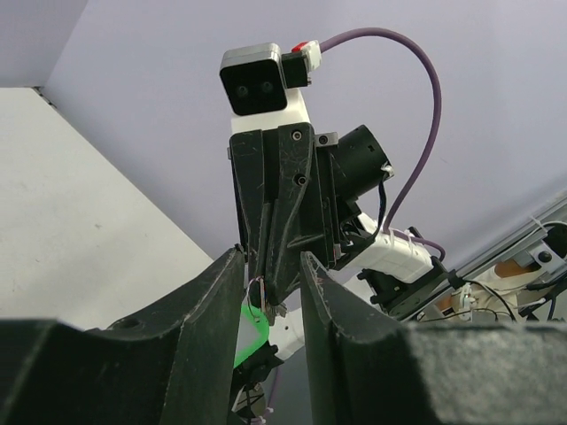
- camera-to-spot at pixel (x=182, y=188) distance: 880 millimetres
- the spot at pixel (x=565, y=282)/the tag near (x=252, y=329) farther from lens: the spot at pixel (x=565, y=282)
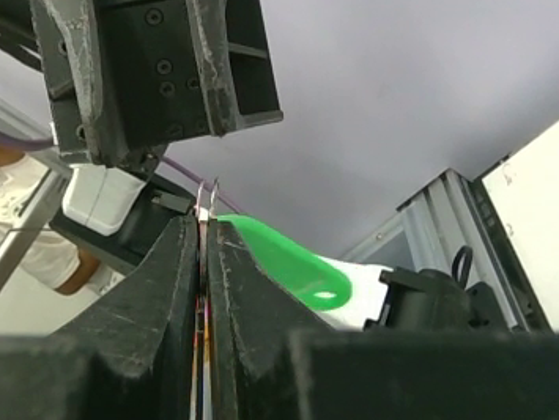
- camera-to-spot at pixel (x=25, y=239) distance: 993 millimetres
- the spot at pixel (x=211, y=254)/the spot at pixel (x=57, y=109) farther from lens: the spot at pixel (x=57, y=109)
